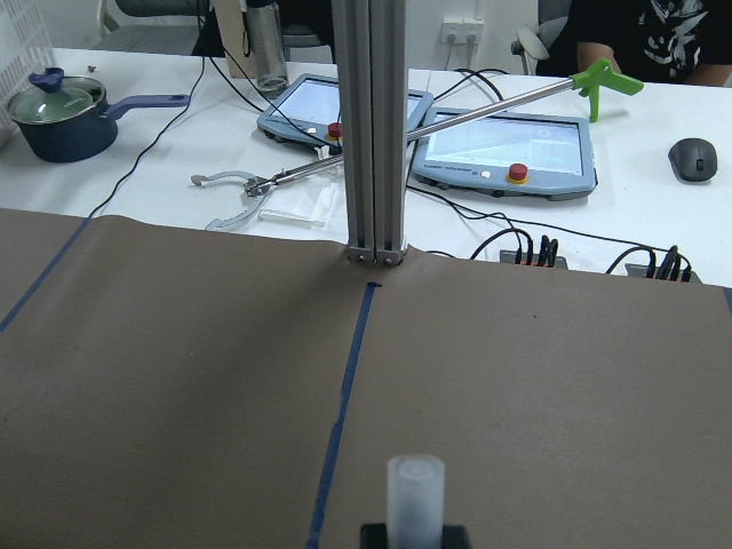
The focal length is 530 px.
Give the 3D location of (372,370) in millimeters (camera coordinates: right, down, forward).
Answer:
(5, 99, 538)

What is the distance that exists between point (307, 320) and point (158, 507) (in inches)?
8.97

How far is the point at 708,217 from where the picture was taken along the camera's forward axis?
0.834 meters

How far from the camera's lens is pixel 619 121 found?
102.8cm

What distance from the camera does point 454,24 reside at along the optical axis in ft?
7.388

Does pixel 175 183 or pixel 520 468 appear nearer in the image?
pixel 520 468

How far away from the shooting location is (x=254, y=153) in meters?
0.989

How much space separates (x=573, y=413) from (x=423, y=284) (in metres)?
0.211

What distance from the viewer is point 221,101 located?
1.122 meters

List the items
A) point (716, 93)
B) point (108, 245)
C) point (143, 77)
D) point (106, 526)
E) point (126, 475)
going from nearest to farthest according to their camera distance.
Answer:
point (106, 526)
point (126, 475)
point (108, 245)
point (716, 93)
point (143, 77)

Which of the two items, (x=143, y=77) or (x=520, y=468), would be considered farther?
(x=143, y=77)

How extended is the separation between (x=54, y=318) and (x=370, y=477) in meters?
0.400

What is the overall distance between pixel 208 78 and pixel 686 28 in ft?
3.736

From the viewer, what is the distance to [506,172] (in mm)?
879

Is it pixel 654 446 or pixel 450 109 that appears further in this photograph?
pixel 450 109

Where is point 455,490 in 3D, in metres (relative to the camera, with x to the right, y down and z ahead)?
(0.076, 0.187, 0.455)

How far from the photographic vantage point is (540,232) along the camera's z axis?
32.37 inches

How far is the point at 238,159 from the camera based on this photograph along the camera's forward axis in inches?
38.57

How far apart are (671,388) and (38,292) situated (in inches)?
27.58

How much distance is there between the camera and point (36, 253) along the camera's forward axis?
668 millimetres

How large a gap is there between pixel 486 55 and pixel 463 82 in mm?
1347

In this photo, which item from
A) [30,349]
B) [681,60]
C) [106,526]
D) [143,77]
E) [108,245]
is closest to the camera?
[106,526]

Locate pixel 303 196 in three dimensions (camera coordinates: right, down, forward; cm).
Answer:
(-10.6, -12.8, 88.4)
